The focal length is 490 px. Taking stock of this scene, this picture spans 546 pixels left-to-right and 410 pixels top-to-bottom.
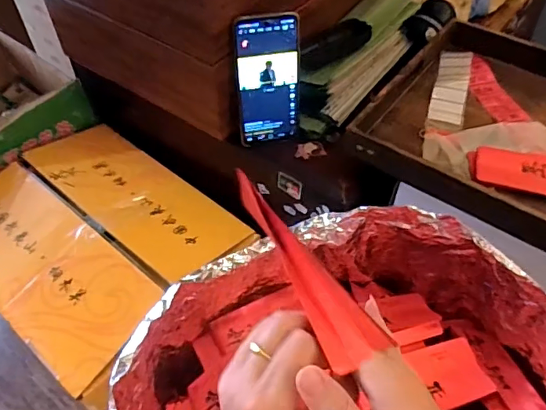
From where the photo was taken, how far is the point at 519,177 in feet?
1.774

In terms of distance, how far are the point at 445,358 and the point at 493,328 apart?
0.309 ft

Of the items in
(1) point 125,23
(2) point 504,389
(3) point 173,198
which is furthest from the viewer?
(3) point 173,198

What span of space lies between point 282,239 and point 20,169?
23.16 inches

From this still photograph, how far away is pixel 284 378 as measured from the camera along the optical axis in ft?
0.882

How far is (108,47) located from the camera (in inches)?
28.09

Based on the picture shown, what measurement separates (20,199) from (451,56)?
65.7 centimetres

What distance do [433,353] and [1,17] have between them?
57.82 inches

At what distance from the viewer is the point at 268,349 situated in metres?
0.280

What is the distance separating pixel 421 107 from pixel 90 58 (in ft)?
1.649

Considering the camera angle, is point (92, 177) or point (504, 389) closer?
point (504, 389)

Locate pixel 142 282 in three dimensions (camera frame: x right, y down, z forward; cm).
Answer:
(-16.0, 9.4, 60.5)

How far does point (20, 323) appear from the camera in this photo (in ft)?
2.018

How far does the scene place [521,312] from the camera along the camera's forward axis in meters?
0.453

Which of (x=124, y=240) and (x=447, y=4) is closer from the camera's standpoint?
(x=124, y=240)

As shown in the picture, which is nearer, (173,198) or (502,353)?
(502,353)

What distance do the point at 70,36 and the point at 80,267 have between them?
1.207 ft

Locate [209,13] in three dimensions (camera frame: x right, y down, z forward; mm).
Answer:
(-68, -206, 531)

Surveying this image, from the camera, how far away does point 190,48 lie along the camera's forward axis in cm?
58.1

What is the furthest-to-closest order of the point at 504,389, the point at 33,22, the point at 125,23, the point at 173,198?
the point at 33,22 > the point at 173,198 > the point at 125,23 > the point at 504,389

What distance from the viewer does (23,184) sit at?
72.6cm

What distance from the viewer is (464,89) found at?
2.133 ft

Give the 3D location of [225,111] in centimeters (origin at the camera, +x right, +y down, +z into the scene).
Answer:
(-6.0, -11.8, 62.3)
